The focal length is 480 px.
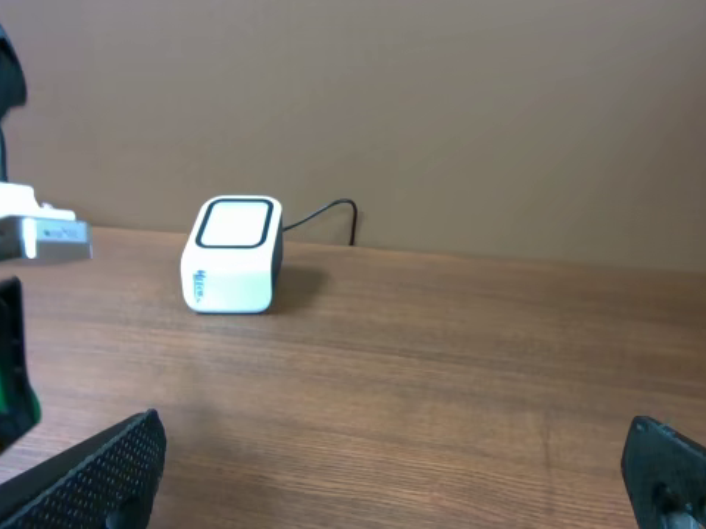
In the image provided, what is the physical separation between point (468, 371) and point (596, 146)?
317 millimetres

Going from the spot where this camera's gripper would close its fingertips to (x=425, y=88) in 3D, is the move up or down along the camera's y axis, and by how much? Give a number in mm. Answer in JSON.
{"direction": "up", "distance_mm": 237}

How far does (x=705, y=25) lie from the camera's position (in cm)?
45.4

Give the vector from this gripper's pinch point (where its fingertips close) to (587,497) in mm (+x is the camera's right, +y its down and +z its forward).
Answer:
(141, 114, 195)

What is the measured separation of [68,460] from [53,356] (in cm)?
42.8

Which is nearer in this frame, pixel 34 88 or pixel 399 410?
pixel 399 410

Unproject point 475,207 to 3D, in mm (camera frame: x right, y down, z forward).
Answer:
(156, -72, 593)

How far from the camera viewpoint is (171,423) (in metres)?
0.361

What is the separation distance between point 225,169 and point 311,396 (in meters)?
0.375

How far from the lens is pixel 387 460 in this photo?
32.2 cm

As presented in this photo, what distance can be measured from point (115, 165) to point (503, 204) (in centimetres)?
52.7

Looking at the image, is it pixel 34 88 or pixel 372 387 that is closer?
pixel 372 387

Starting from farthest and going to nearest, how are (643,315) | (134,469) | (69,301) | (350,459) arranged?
(69,301) > (643,315) > (350,459) > (134,469)

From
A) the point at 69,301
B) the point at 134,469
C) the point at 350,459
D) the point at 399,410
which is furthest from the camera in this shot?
the point at 69,301

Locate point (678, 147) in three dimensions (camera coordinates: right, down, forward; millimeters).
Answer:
(370, -133, 508)

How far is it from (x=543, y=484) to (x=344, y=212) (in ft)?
1.376

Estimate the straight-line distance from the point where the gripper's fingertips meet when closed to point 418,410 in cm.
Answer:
28.5

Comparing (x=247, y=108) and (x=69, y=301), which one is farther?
(x=247, y=108)

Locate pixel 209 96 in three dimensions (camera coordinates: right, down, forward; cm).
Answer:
(-17.6, -20.9, 60.6)

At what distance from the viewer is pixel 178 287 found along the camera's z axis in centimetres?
55.1

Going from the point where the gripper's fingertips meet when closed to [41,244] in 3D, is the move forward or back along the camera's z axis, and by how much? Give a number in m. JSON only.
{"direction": "forward", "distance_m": 0.186}

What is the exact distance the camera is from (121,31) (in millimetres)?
595

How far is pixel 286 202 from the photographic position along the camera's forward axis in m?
0.649

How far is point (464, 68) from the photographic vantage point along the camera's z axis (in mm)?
524

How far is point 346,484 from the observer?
1.005ft

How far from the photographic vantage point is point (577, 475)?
30.5 cm

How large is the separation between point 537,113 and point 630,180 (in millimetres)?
137
